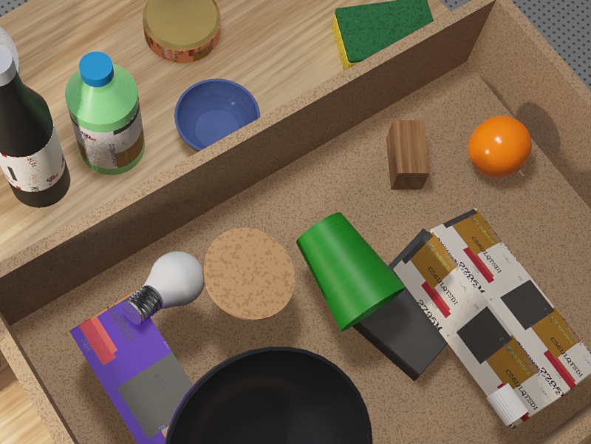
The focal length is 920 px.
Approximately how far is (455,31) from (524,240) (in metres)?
0.23

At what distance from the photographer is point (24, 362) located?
2.492 ft

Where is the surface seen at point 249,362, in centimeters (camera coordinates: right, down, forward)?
(-3.8, 11.6, 75.5)

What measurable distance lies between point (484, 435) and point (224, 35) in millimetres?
516

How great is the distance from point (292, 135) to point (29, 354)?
13.06 inches

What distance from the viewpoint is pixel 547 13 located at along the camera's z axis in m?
2.23

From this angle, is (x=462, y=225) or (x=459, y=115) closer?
(x=462, y=225)

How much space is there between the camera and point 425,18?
3.381ft

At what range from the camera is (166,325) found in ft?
2.96

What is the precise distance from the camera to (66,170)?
930 millimetres

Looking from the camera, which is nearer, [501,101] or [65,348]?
[65,348]

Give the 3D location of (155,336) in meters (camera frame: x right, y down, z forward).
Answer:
(-0.122, 0.100, 0.801)

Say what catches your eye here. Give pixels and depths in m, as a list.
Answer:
- bowl [213, 112]: 0.996 m
- coaster [248, 274]: 0.830 m

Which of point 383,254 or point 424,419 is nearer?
point 424,419

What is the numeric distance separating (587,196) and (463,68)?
0.660ft

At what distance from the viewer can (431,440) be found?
0.88 meters

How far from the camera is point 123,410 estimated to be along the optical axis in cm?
77.8

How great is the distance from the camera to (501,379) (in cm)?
85.2
